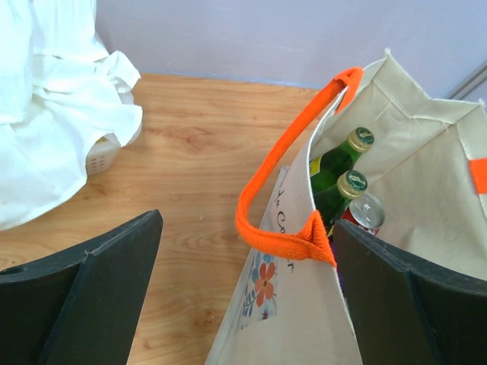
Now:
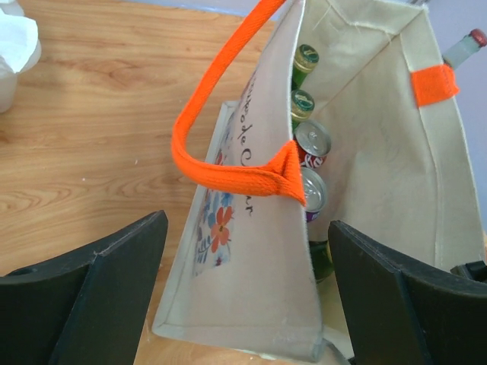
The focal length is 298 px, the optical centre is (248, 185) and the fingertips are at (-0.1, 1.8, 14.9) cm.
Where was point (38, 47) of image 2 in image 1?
[140, 126]
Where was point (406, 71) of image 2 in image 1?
[464, 158]
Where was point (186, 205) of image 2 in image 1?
[240, 261]
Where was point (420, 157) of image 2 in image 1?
[481, 242]
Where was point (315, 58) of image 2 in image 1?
[370, 140]
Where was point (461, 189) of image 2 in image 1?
out of view
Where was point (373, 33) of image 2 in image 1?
[430, 122]
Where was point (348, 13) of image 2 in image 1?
[407, 109]
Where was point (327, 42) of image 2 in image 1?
[387, 129]
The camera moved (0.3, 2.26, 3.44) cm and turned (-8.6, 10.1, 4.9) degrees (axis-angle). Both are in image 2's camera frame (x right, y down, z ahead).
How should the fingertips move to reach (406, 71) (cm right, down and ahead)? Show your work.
In image 1: (464, 158)
Lens distortion: small
Without the rotation = (464, 158) rotated by (8.6, -10.1, -4.9) degrees = (392, 102)
Disparity in y = 102 - 71 = 31 px
Pixels from centre = 102 - 185 = -83 px
Depth = (focal length · move down - pixels from centre · move ahead) / disparity = (298 · 2.26 - (-83) · 3.44) / 31 = (673.48 - (-285.52)) / 31 = 959 / 31 = 30.9 cm
Right of the camera ≈ 16.7 cm
Down from the camera ≈ -11.9 cm
From the fingertips = (right, down, depth) - fingertips = (16.7, -11.9, 30.9) - (-0.1, 1.8, 14.9) = (16.8, -13.7, 16.0) cm
Is that point where the fingertips would close? no
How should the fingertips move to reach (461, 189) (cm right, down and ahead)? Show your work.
In image 1: out of view, so can't triangulate
Depth by eye ≈ 25.4 cm
Right of the camera ≈ 18.5 cm
Down from the camera ≈ 0.4 cm
From the fingertips = (right, down, depth) - fingertips = (18.5, 0.4, 25.4) - (-0.1, 1.8, 14.9) = (18.6, -1.4, 10.5) cm
Is that point where the fingertips would close? no
